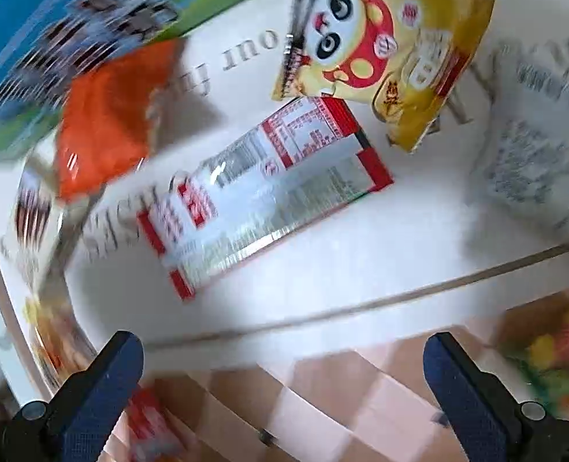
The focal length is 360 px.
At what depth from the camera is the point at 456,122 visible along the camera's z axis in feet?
0.532

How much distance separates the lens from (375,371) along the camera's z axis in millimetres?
202

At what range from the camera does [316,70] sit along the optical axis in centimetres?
17.1

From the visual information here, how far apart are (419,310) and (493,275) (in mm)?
47

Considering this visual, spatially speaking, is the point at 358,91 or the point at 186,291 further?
the point at 186,291

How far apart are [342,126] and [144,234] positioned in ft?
0.486

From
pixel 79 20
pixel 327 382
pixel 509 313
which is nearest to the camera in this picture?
pixel 79 20

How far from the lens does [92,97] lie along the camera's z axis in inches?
7.24

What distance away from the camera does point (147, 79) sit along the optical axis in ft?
0.640

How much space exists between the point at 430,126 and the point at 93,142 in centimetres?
18.7

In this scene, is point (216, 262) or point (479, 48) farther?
point (216, 262)

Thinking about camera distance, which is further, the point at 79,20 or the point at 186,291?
the point at 186,291

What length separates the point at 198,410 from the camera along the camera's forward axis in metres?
0.253

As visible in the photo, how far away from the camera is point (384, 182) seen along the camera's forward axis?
18.0 cm

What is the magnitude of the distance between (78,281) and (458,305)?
0.286m

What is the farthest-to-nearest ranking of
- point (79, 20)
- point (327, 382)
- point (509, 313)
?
1. point (327, 382)
2. point (509, 313)
3. point (79, 20)

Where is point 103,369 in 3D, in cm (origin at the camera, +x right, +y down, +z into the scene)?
(-4.8, 3.7, 8.2)

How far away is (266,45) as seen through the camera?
0.184 meters

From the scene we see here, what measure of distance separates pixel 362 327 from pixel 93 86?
0.218 metres

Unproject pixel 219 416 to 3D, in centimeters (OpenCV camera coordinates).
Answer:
(-5.0, 14.4, 24.7)

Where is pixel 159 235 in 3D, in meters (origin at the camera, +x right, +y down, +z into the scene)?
(-0.084, 0.003, 0.229)

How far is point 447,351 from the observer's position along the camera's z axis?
3.57 inches
